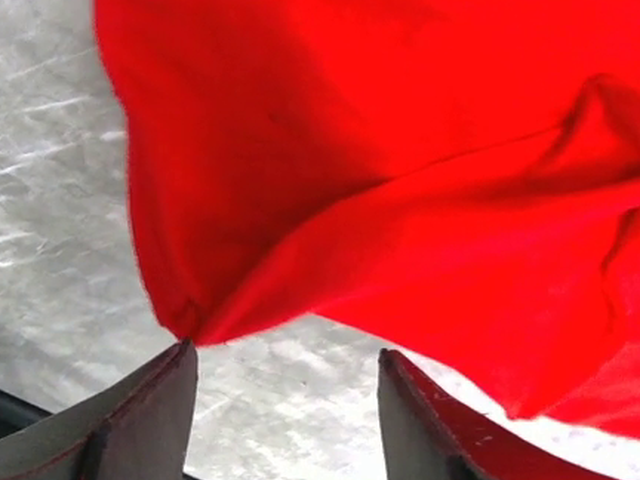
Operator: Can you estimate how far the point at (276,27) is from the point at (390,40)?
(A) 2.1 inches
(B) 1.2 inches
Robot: B
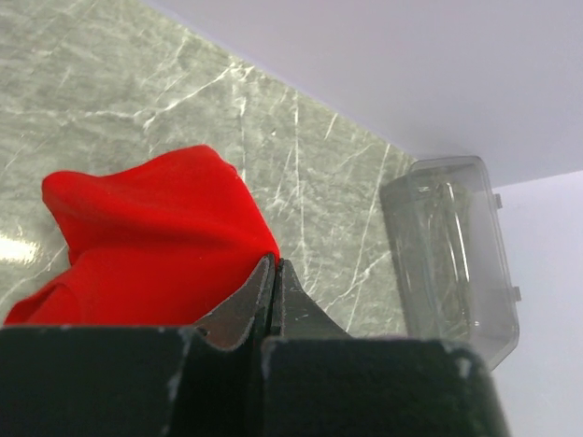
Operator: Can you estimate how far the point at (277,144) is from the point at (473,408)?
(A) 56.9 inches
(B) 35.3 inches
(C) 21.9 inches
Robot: C
